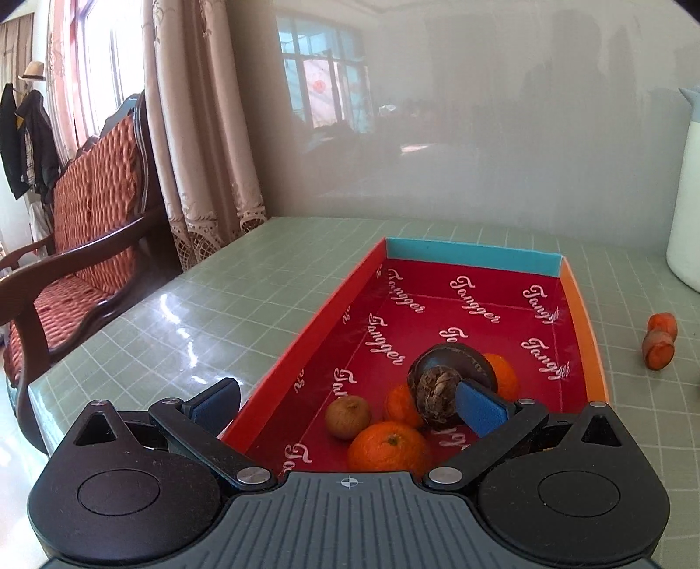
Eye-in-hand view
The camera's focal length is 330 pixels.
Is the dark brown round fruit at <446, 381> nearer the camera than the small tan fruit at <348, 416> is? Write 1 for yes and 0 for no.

1

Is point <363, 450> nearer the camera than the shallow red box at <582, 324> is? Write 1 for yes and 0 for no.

1

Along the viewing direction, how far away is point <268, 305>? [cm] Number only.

33.5

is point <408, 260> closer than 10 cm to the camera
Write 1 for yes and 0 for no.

0

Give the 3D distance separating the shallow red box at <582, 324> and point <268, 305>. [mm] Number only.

286

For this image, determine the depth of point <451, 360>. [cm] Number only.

15.5

